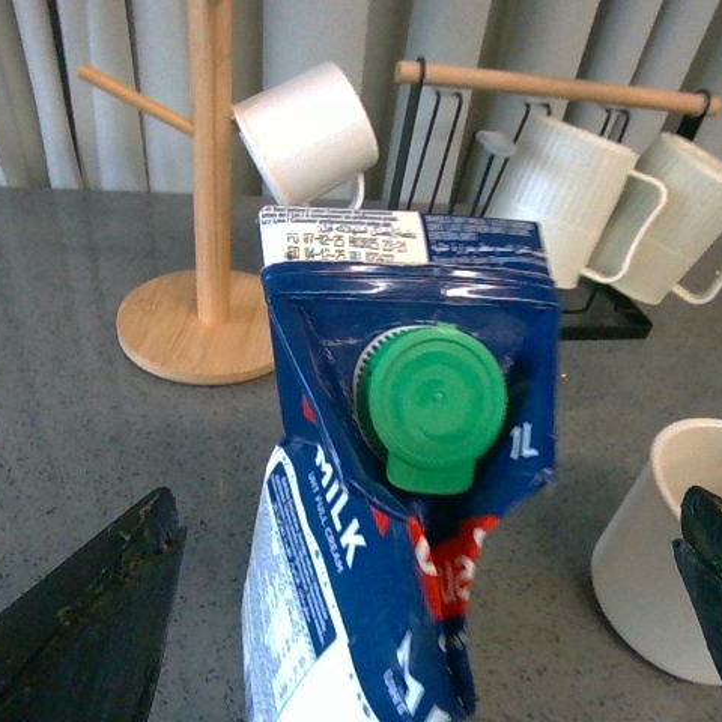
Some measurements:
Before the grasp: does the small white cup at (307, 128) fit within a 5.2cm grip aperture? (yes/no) no
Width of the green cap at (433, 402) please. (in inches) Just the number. 1.2
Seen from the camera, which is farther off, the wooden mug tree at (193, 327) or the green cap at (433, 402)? wooden mug tree
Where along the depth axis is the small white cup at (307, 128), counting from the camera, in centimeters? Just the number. 33.1
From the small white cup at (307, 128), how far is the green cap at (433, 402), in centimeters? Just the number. 25.8
